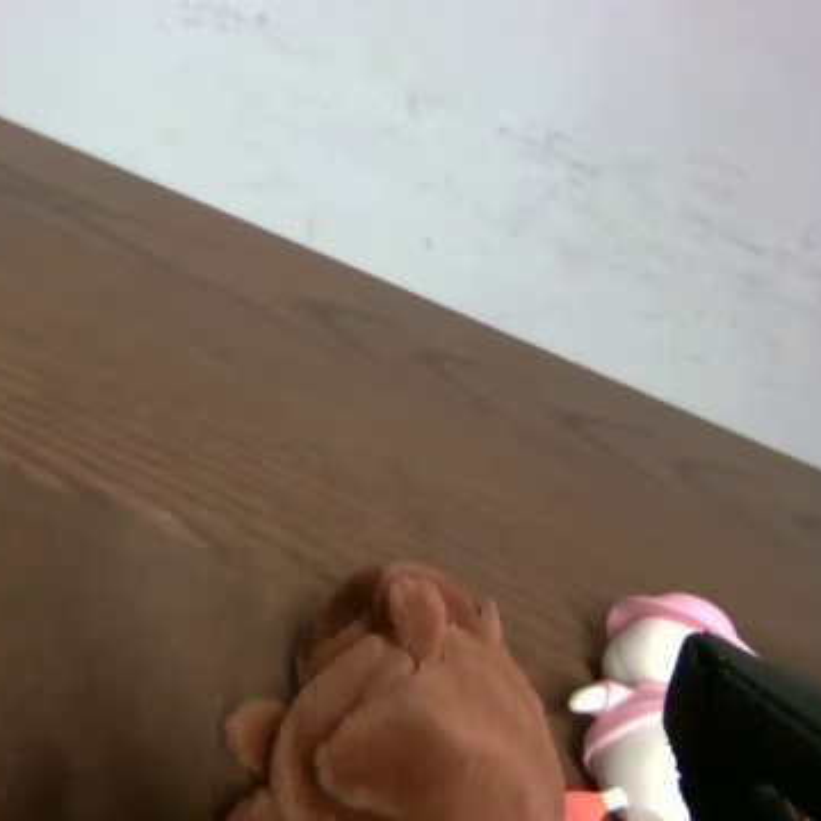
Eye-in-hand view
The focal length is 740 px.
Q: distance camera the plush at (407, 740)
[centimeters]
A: 18.1
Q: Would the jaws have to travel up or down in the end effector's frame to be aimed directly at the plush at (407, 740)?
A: down
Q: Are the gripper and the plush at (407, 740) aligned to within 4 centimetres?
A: No
